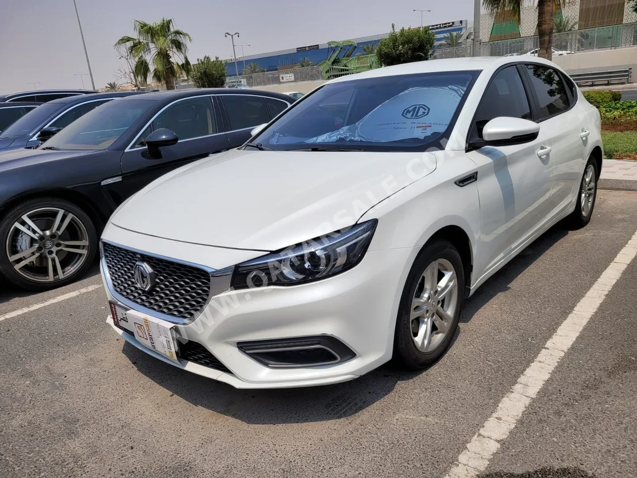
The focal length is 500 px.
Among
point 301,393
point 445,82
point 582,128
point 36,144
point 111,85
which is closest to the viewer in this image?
point 301,393

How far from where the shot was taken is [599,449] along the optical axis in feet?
6.86

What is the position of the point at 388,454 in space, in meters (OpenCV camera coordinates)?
(0.30, 0.93, 2.15)

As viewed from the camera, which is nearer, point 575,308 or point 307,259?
point 307,259

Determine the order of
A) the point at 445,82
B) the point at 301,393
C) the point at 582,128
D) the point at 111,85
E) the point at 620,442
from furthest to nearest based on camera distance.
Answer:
1. the point at 111,85
2. the point at 582,128
3. the point at 445,82
4. the point at 301,393
5. the point at 620,442

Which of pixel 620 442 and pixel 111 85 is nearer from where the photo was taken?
pixel 620 442

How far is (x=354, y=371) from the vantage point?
2219 millimetres

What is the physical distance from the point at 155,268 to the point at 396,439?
137cm

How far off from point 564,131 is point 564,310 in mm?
1513

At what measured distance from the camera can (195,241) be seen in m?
2.28

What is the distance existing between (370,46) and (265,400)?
50581 millimetres

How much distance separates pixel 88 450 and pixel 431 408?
1629mm

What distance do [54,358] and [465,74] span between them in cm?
322

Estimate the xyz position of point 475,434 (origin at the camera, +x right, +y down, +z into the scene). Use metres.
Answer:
(0.70, 0.88, 2.24)

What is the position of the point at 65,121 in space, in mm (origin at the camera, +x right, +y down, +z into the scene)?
(-3579, -1658, 7039)

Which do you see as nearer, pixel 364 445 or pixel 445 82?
pixel 364 445

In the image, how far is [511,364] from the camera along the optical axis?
2768mm

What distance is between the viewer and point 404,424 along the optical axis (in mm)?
2338

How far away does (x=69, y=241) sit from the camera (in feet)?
14.4

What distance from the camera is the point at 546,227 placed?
399 cm

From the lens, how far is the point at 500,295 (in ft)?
12.0

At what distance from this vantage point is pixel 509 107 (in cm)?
344

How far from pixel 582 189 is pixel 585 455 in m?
3.24
